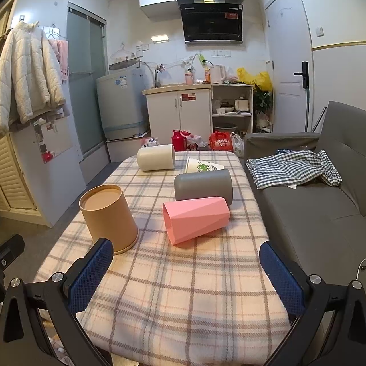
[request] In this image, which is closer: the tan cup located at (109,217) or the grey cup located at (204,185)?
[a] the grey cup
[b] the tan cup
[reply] b
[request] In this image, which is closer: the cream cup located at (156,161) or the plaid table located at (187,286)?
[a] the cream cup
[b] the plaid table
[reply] b
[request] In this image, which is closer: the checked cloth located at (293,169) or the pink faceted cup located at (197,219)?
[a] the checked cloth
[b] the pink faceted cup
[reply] b
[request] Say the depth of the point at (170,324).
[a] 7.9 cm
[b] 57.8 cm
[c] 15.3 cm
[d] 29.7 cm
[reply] c
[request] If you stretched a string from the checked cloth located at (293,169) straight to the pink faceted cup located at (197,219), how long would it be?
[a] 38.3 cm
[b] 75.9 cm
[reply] b
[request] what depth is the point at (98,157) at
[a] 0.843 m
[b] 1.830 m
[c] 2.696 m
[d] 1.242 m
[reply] b
